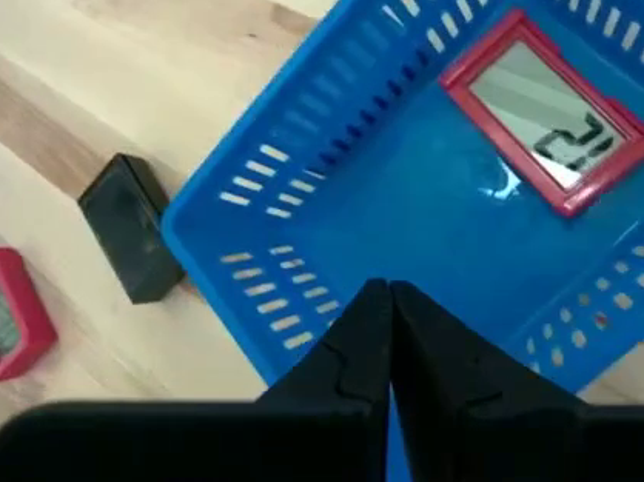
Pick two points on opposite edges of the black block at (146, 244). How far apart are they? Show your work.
Physical size ≈ 6.6 cm
Opposite edges: (103, 166), (172, 290)
Apparent size = √((172 − 103)² + (290 − 166)²) = 142 px
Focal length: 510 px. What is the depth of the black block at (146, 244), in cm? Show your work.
Distance = focal length × physical size / apparent size = 510 × 6.6 / 142 = 23.7 cm
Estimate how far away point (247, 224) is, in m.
0.186
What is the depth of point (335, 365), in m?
0.068
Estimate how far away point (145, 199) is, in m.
0.224
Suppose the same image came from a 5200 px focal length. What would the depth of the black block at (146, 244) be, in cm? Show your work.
Distance = focal length × physical size / apparent size = 5200 × 6.6 / 142 = 241.7 cm
